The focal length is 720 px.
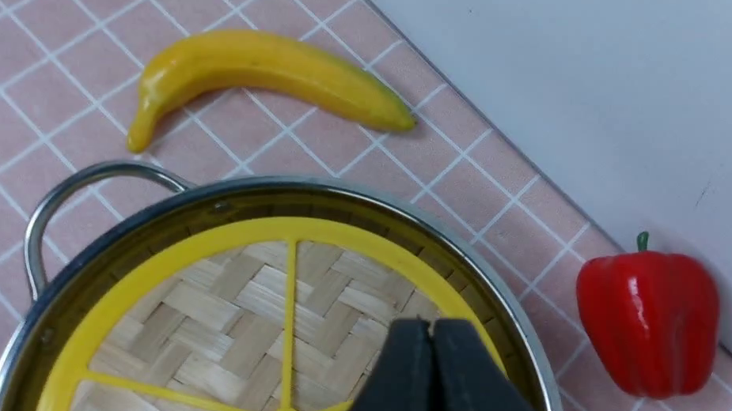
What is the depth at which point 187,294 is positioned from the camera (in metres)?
0.323

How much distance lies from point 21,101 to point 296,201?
0.905 feet

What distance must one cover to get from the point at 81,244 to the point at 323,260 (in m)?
0.211

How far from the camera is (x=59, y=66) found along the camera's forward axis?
52.7 centimetres

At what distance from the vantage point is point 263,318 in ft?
1.052

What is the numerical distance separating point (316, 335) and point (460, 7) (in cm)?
22.7

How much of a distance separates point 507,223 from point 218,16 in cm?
27.2

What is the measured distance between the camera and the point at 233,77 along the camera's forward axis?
0.516m

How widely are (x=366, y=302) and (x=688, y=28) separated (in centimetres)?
18.6

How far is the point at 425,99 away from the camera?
0.536m

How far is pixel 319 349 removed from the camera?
316mm

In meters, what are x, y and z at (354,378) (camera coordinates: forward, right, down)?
(0.313, -0.005, 0.075)

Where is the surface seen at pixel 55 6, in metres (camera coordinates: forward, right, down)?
(0.550, -0.231, -0.149)

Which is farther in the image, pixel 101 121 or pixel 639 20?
pixel 101 121

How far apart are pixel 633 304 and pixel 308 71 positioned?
0.267 m

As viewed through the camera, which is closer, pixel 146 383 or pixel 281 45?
pixel 146 383

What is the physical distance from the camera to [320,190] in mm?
341

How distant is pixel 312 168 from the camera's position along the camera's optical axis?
1.658 feet

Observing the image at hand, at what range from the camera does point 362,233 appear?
1.112 ft

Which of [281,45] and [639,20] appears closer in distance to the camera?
[639,20]

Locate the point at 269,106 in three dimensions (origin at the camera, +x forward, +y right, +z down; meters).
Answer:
(0.525, -0.070, -0.072)
